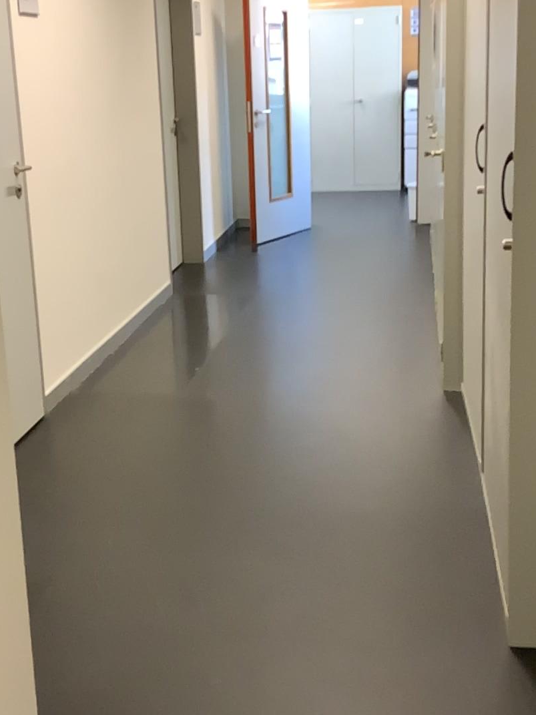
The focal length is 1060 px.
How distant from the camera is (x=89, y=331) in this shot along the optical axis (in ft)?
15.9

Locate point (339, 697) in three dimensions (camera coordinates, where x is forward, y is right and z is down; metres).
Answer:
(2.34, 0.16, 0.74)

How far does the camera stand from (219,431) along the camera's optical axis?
4034 millimetres

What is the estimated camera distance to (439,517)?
128 inches

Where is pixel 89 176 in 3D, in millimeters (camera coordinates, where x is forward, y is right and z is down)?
(4792, -810, -820)

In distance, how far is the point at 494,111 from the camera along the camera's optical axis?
230 centimetres

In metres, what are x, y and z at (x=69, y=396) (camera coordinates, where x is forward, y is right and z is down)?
(4.49, -0.84, 0.17)

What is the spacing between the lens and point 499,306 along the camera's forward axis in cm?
242

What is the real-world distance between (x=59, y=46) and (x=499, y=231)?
272 centimetres

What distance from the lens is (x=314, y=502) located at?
11.1 feet

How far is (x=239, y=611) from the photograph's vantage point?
273 centimetres

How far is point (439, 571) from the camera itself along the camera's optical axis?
9.51ft

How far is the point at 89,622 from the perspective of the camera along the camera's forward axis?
2.68 m
